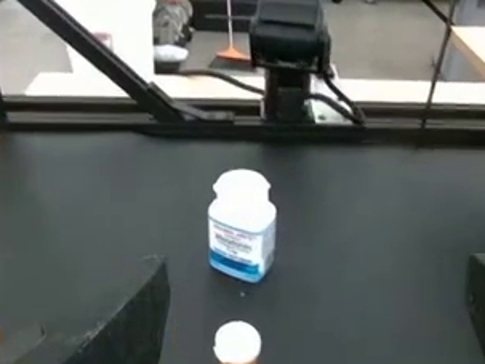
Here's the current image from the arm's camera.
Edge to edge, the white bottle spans 5.4 centimeters.
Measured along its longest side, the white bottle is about 9.4 centimeters.
